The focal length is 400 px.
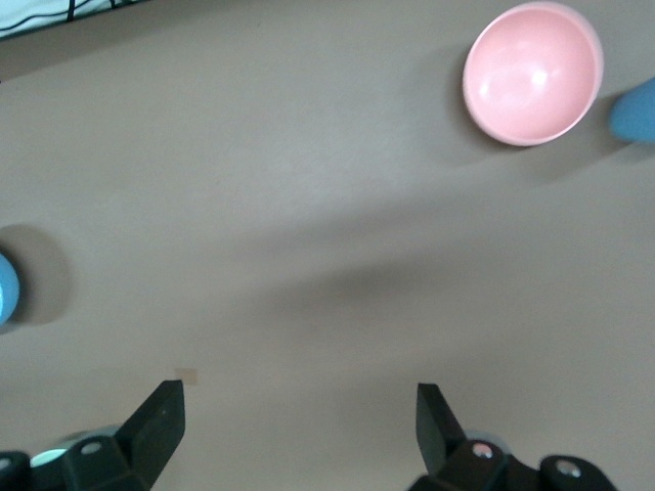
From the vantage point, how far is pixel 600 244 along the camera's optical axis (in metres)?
0.475

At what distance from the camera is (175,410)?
144 millimetres

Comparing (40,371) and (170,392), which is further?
(40,371)

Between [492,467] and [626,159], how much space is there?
0.500 meters

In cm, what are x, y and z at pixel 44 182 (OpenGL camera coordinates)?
(-36.2, 8.2, -49.6)

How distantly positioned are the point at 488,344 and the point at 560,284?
11.4 cm

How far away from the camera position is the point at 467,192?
1.553 ft

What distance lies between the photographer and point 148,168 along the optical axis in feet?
1.599

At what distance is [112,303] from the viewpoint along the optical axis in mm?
516

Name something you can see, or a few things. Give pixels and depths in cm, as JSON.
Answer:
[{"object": "pink bowl", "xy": [532, 75], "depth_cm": 43.5}]

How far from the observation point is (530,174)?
1.531 feet

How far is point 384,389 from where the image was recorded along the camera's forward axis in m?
0.515

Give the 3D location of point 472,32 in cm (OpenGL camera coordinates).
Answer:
(16.1, 24.4, -44.6)

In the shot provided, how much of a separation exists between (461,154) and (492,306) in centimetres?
19.1

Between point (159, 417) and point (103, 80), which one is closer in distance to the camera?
point (159, 417)

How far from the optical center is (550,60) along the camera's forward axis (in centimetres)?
42.5

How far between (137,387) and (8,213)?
28.0cm

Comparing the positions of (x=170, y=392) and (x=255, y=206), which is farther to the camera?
(x=255, y=206)
